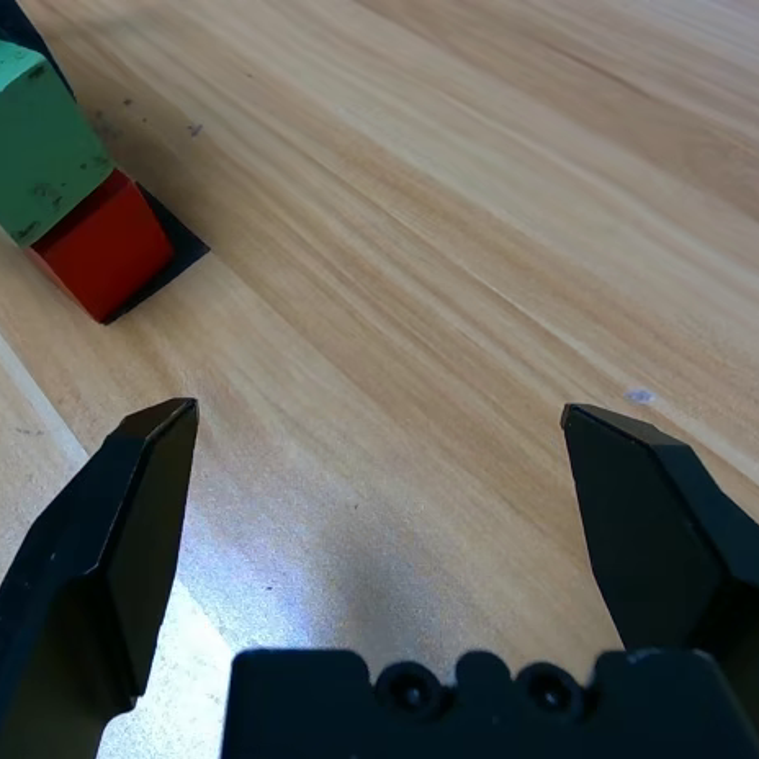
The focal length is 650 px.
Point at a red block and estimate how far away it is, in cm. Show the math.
Location: (103, 246)
Edge pixels: (66, 287), (151, 207)
Size in the image = √((151 − 66)² + (287 − 207)²) = 117 px
Real size ≈ 4.1 cm
Distance = focal length × real size ÷ size in the image = 650 × 4.1 ÷ 117 = 22.8 cm
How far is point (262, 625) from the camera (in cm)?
18.4
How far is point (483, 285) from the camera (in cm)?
22.7
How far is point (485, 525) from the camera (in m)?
0.188
